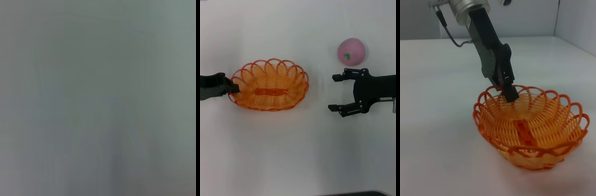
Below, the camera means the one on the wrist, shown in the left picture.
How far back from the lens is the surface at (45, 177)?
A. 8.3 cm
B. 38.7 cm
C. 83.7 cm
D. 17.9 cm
D
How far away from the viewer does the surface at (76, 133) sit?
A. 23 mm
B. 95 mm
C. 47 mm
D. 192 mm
D
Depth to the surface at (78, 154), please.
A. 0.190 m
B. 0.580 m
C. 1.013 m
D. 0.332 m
A
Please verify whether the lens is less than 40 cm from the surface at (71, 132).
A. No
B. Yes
B
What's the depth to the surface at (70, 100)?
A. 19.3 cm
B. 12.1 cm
A
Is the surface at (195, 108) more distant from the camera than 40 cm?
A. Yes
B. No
B
